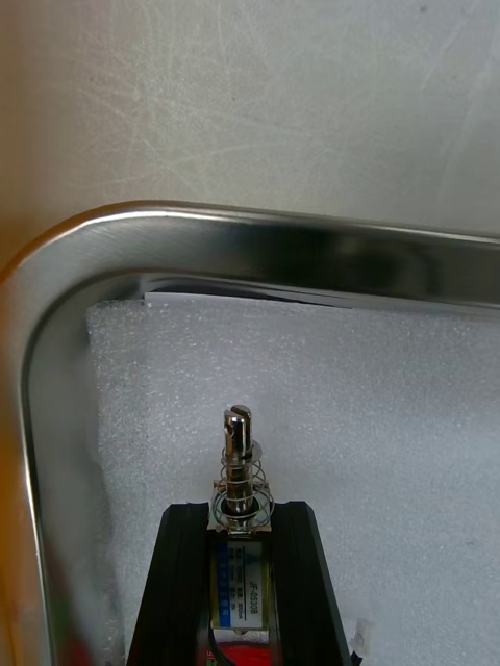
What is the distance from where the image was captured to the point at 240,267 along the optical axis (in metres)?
0.069

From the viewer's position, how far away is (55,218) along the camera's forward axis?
0.099 m

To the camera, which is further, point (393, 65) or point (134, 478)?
point (134, 478)

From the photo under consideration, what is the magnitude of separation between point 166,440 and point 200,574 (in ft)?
0.139

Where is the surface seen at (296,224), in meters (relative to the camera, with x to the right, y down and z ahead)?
(0.009, -0.016, 0.066)

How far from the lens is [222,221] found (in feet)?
0.217

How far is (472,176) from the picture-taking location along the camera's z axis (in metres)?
0.090

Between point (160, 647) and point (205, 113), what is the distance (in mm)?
100

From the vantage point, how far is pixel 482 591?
0.407 ft

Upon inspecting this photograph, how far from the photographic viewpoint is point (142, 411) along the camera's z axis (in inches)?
4.40

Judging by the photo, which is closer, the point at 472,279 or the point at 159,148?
the point at 472,279

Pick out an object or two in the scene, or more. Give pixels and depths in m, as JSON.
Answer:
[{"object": "metal tray", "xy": [314, 241], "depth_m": 0.067}]

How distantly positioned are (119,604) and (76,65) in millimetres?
155

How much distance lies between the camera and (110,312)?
102 mm

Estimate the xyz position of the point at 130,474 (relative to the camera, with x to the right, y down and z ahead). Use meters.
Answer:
(-0.032, 0.044, 0.118)

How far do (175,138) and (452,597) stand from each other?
0.154 meters

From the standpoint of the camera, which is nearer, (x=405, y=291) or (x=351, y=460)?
(x=405, y=291)

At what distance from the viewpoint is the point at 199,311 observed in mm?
102
